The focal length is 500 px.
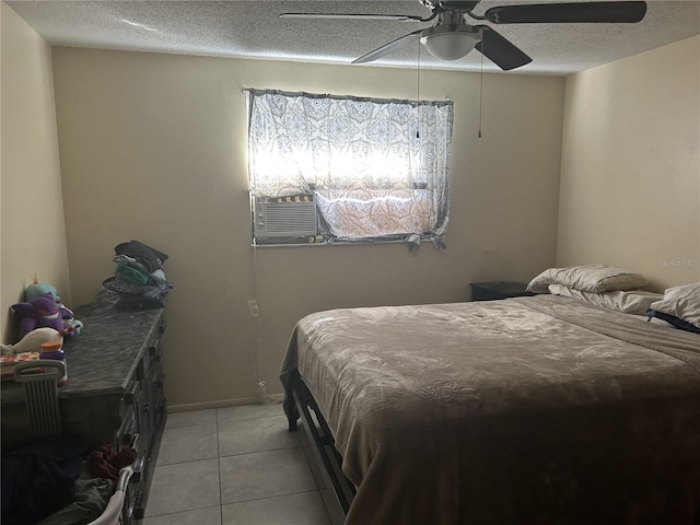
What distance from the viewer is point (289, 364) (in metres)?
3.12

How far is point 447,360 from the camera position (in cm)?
222

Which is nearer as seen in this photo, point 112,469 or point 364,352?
point 112,469

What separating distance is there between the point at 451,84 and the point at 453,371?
2.59 metres

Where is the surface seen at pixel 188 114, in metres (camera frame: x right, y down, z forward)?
(-1.09, -1.00, 3.38)

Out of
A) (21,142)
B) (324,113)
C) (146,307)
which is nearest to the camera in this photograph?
(21,142)

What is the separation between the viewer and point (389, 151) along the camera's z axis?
3738mm

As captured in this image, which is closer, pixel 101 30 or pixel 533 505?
pixel 533 505

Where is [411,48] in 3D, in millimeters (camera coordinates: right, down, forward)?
(396, -1370, 3197)

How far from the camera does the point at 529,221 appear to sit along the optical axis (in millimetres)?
4180

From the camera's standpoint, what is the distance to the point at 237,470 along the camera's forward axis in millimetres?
2791

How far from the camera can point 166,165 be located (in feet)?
11.1

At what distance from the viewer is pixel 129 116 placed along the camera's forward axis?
3287 millimetres

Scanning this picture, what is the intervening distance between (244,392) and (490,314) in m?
1.88

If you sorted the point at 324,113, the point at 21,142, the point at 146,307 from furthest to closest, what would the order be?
the point at 324,113 > the point at 146,307 > the point at 21,142

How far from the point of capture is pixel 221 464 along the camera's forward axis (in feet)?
9.39

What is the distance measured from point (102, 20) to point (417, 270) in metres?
2.65

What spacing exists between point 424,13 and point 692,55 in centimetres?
170

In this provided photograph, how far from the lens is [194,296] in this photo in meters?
3.54

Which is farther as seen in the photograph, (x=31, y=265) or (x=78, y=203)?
(x=78, y=203)

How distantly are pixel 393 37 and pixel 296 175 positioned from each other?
3.79 feet

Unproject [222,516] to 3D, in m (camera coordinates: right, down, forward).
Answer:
(-0.61, 1.22, 2.39)

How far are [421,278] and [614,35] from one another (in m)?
2.05
